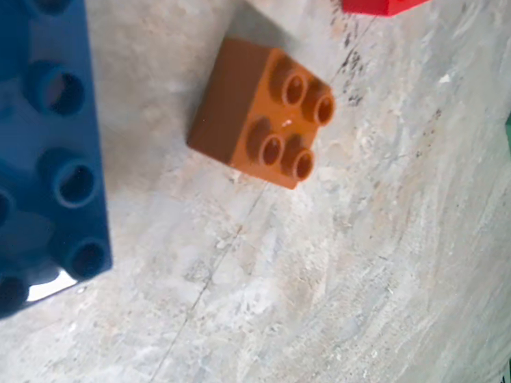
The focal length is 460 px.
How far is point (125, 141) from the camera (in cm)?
12.1
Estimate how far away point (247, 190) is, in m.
0.160
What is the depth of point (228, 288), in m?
0.169
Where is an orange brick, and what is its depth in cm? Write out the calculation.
Pixel: (265, 109)
Edge pixels: (243, 172), (287, 55)
Span in pixels = sqrt((287 - 243)^2 + (172 - 55)^2) = 125 px
True span ≈ 3.2 cm
Distance = focal length * true span / span in pixels = 460 * 3.2 / 125 = 11.8 cm
